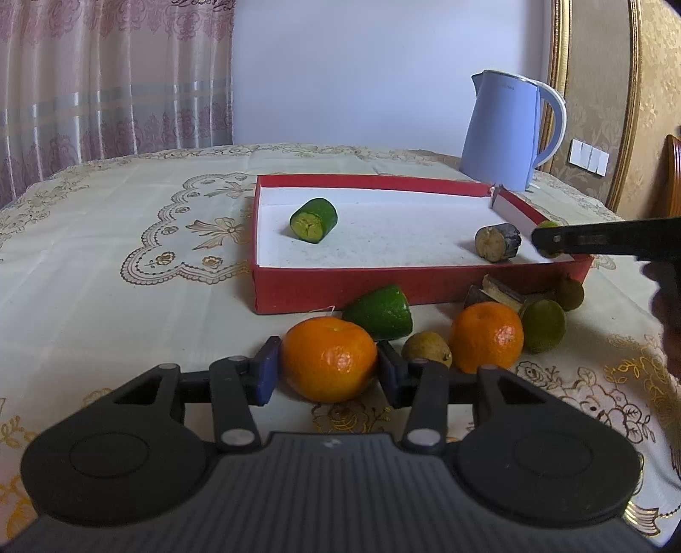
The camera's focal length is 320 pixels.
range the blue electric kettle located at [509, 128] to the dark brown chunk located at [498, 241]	36.7 centimetres.
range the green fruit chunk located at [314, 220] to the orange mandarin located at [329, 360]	15.4 centimetres.
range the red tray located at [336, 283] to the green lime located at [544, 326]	13.6 centimetres.
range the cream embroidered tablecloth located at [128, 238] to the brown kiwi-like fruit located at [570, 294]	40.4 centimetres.
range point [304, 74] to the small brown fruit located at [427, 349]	122.5 centimetres.
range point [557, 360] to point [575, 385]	2.4 centimetres.
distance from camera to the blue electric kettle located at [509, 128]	48.0 centimetres.
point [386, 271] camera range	18.7 centimetres.
